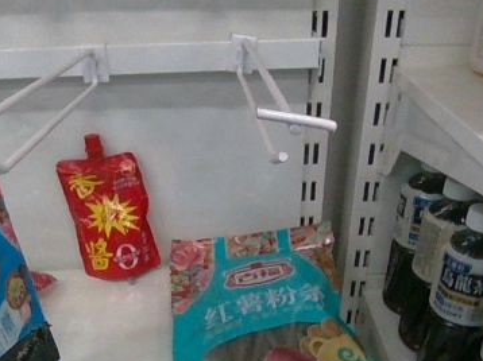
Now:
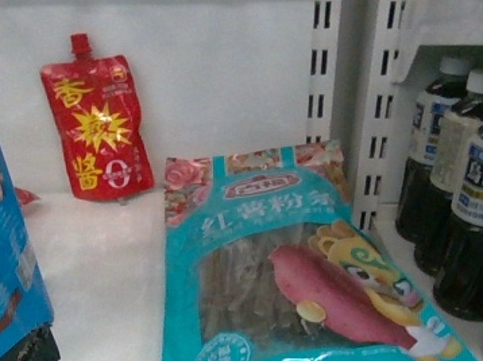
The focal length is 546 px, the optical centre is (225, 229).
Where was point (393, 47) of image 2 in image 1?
[378, 141]
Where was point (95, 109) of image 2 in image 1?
[106, 199]
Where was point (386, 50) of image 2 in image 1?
[372, 144]
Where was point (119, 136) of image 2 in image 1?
[128, 223]
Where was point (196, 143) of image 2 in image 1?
[198, 224]
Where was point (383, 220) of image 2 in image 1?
[372, 289]
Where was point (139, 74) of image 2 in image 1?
[146, 165]
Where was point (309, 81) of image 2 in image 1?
[302, 170]
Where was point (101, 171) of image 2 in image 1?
[112, 255]
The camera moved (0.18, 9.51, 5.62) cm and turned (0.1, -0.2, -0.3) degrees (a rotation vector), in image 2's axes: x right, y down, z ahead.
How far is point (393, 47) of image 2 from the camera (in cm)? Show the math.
In image 1: (378, 141)
Lens distortion: small
With the camera's turn undone = (378, 141) rotated by (-0.1, 0.2, 0.3) degrees = (380, 143)
Shift in y = 143 - 47 = 96 px
Pixels from centre = 143 - 229 = -86 px
Depth = (focal length * move down - pixels from centre * move ahead) / shift = (546 * 9.51 - (-86) * 5.62) / 96 = (5192.46 - (-483.32)) / 96 = 5675.78 / 96 = 59.1 cm
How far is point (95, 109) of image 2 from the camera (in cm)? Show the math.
In image 1: (106, 199)
Lens distortion: small
With the camera's turn undone = (106, 199) rotated by (-0.1, 0.2, 0.3) degrees = (108, 199)
Shift in y = 199 - 109 = 90 px
Pixels from centre = 199 - 229 = -30 px
Depth = (focal length * move down - pixels from centre * move ahead) / shift = (546 * 9.51 - (-30) * 5.62) / 90 = (5192.46 - (-168.6)) / 90 = 5361.06 / 90 = 59.6 cm
